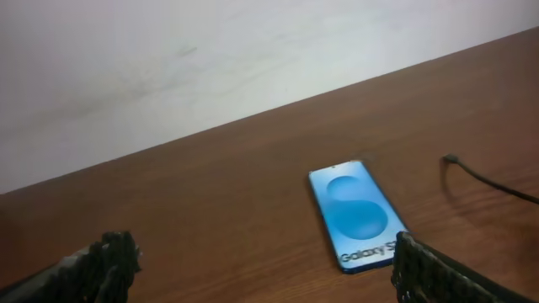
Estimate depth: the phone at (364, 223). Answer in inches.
about 11.4 in
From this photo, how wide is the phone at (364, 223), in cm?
about 7.4 cm
